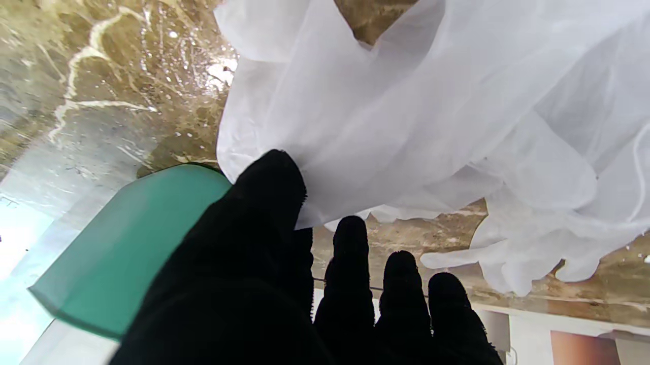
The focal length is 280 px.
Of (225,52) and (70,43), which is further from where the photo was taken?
(70,43)

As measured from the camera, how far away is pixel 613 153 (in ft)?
0.429

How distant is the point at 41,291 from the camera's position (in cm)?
21.9

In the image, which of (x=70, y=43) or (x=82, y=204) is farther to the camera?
(x=82, y=204)

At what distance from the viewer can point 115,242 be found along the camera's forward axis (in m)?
0.220

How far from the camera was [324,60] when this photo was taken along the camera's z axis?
5.32 inches

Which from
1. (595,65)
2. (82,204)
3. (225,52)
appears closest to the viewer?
(595,65)

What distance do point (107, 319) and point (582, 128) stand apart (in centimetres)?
29.4

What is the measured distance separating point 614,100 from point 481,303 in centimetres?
36.6

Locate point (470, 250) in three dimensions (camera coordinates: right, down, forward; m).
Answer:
(0.136, 0.061, 0.266)

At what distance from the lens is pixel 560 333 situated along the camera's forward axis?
1.263ft

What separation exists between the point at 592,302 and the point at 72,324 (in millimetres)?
471

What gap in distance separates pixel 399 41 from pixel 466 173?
0.291ft

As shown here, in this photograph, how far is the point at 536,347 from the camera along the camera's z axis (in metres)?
0.389

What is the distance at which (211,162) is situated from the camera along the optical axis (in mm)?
267

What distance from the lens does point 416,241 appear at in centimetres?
28.4

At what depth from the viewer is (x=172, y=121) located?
227 mm

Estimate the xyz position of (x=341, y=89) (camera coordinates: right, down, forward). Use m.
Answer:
(0.006, -0.049, 0.139)

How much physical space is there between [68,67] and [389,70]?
24.2 cm

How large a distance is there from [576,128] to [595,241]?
0.114 meters

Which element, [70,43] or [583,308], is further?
[583,308]

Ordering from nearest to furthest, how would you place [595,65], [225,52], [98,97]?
[595,65] < [225,52] < [98,97]

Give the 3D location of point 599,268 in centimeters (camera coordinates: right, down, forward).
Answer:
(23.2, 7.0, 23.4)
